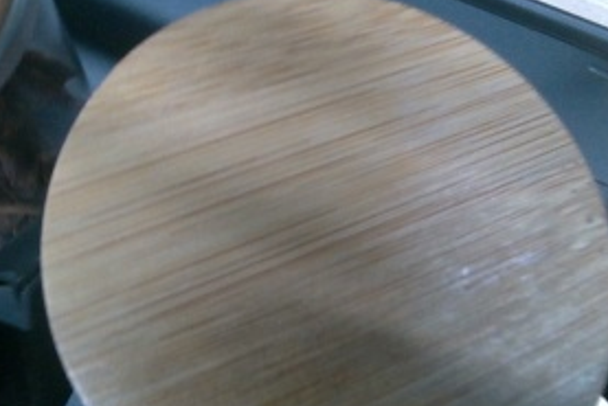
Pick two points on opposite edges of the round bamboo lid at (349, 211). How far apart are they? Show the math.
Real size ≈ 6.6 cm
Edge pixels: (47, 211), (604, 211)
Size in the image = 604 − 47 = 557 px
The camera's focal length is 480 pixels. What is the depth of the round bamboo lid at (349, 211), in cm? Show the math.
Distance from the camera = focal length × real size / size in the image = 480 × 6.6 / 557 = 5.7 cm
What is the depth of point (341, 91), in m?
0.06
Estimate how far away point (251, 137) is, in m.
0.06
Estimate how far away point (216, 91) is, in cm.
6.3
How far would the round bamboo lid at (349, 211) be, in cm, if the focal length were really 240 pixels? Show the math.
Distance from the camera = focal length × real size / size in the image = 240 × 6.6 / 557 = 2.8 cm
